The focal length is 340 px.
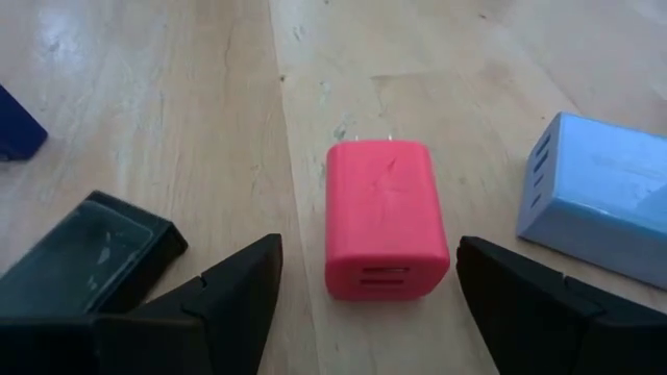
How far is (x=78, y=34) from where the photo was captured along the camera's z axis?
198 millimetres

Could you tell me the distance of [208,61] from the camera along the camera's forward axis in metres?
0.182

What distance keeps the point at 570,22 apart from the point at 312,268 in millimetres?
226

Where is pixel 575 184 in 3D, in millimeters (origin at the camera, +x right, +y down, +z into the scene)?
(71, -1, 99)

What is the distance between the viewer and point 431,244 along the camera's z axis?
8.2cm

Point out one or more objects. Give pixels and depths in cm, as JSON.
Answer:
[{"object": "dark grey block", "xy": [77, 255], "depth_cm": 9.7}, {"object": "small charger block", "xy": [388, 218], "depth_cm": 8.5}, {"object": "light blue block", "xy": [603, 213], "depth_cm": 9.5}]

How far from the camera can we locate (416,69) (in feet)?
0.586

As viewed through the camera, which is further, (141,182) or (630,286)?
(141,182)

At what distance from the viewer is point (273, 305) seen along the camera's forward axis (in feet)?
0.312

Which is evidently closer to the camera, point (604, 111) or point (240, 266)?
point (240, 266)

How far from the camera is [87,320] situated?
0.113ft

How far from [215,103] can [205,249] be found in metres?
0.078

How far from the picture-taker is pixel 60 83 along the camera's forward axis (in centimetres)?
17.1

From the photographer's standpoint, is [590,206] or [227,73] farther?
[227,73]

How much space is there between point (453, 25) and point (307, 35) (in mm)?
90

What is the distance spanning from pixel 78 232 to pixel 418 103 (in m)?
0.144

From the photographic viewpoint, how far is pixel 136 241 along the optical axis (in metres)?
0.100

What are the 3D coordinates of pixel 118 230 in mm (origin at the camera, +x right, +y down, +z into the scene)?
(-66, 13, 102)
